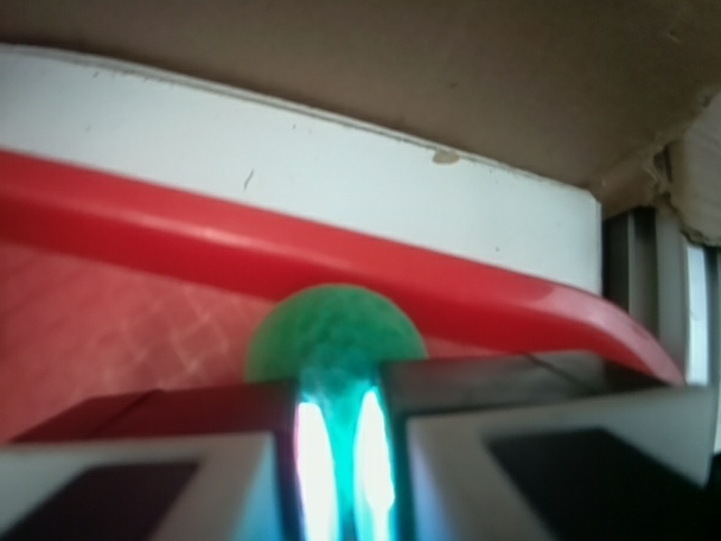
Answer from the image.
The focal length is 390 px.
- pixel (55, 271) observed depth: 0.086 metres.
- far object pixel (77, 282) vs pixel (690, 292): Pixel (690, 292).
- pixel (52, 6) to pixel (595, 45) straight line: 0.137 metres.
